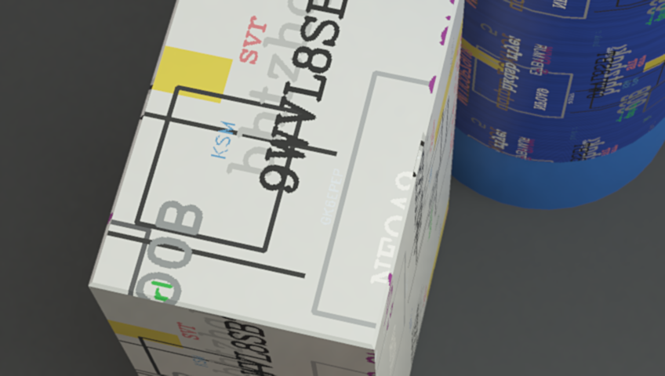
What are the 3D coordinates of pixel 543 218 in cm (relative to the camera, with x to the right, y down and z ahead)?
(6.7, 1.0, 53.0)

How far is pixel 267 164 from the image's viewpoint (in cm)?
36.6

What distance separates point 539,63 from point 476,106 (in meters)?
0.045

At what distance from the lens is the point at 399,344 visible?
43.0cm

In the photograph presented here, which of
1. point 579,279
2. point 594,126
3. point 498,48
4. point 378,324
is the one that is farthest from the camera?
point 579,279

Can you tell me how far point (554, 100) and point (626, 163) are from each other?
6.7 cm

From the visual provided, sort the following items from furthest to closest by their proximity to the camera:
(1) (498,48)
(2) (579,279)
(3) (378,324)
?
(2) (579,279) → (1) (498,48) → (3) (378,324)

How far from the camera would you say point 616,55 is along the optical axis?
0.427 meters

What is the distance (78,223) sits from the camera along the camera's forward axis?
0.535m

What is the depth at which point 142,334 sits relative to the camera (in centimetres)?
38.6

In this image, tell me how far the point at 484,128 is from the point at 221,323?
150mm

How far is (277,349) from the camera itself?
0.369 meters

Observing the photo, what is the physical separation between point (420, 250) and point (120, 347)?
0.127 m

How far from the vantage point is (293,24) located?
378 millimetres

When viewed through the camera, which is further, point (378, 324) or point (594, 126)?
point (594, 126)

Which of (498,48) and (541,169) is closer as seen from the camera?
(498,48)

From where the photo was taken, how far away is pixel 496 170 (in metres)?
0.509

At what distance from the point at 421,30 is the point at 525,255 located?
6.48 inches

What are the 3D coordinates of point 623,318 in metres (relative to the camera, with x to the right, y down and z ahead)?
(0.091, 0.041, 0.516)

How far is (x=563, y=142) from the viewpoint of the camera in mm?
479

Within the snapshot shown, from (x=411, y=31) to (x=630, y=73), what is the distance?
0.089 meters

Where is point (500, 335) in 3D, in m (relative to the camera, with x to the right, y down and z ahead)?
(0.052, 0.046, 0.516)
